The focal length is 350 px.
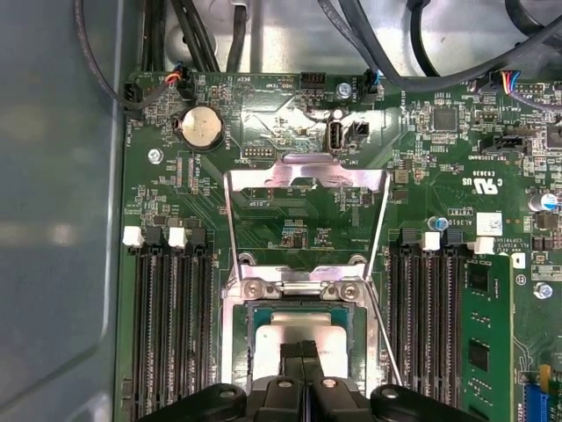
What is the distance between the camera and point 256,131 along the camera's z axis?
0.176 m

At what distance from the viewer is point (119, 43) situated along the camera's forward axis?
0.560ft

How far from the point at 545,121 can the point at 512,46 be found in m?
0.049

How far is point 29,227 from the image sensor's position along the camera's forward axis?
0.114 metres

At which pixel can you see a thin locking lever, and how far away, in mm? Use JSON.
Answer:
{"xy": [385, 338], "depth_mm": 168}

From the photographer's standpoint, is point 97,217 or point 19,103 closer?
point 19,103

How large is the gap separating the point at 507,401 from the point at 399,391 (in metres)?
0.069

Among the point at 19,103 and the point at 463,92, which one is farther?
the point at 463,92

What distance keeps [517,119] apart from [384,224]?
3.47 inches

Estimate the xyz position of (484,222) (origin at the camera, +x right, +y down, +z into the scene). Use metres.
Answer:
(0.103, 0.004, 0.174)

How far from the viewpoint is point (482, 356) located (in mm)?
151

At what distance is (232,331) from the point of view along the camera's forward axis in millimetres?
168

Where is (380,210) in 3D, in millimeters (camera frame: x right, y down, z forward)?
(49, -2, 169)

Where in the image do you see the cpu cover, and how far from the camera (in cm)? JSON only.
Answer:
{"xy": [304, 173], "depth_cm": 17.1}

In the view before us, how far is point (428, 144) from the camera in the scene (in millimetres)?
176

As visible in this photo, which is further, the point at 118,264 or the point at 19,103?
the point at 118,264

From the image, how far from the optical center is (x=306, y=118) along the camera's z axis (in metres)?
0.176

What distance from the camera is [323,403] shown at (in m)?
0.095

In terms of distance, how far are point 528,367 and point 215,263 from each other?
6.40 inches
